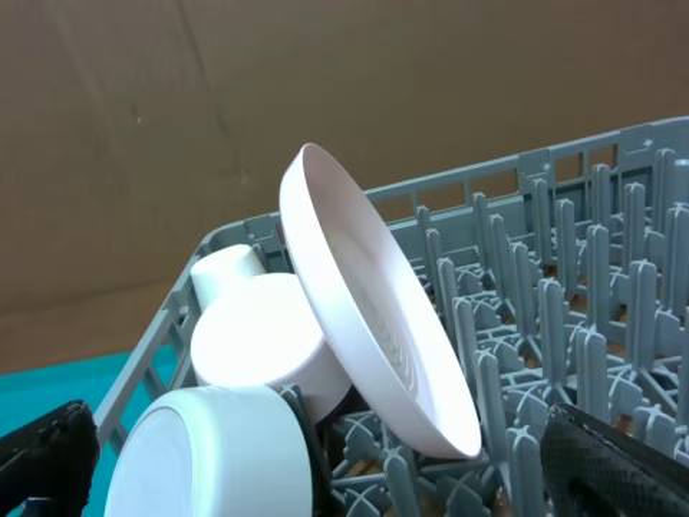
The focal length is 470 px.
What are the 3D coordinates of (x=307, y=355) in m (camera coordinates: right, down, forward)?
(-0.023, 0.059, 0.282)

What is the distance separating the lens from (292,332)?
29.4 cm

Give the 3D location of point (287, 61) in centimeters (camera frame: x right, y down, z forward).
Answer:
(-6.6, -22.8, 53.2)

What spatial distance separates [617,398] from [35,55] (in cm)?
67.0

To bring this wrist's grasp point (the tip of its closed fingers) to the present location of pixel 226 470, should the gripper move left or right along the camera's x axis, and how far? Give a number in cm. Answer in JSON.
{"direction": "left", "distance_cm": 4.4}

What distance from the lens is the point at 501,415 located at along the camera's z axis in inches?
10.14

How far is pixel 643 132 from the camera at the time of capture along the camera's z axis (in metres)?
0.453

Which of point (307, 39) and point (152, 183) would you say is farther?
point (152, 183)

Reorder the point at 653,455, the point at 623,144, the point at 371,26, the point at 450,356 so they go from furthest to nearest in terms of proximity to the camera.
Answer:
the point at 371,26 → the point at 623,144 → the point at 450,356 → the point at 653,455

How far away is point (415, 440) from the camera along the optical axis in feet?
0.650

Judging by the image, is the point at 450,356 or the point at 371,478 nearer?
the point at 371,478

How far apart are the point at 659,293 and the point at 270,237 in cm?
35.1

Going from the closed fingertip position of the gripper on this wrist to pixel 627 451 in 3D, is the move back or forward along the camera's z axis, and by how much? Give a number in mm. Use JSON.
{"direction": "back", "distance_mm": 21}

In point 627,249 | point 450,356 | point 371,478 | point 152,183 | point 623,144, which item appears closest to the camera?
point 371,478

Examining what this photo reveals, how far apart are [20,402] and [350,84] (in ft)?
1.646

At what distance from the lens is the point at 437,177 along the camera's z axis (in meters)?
0.465

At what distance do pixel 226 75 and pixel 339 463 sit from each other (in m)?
0.442

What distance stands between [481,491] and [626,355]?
142 mm

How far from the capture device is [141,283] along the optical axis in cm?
67.6

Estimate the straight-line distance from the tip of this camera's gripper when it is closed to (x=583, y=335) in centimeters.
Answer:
19.1

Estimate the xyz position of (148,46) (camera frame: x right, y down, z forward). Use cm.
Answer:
(-22.8, -24.6, 52.4)

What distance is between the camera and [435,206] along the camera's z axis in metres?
0.496

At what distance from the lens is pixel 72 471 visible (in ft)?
0.274

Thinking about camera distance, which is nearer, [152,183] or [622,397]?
[622,397]

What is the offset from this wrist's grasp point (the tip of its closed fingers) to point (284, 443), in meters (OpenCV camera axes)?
(-0.022, 0.051, 0.119)

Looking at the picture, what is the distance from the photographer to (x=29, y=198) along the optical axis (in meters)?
0.617

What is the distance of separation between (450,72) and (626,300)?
31.2cm
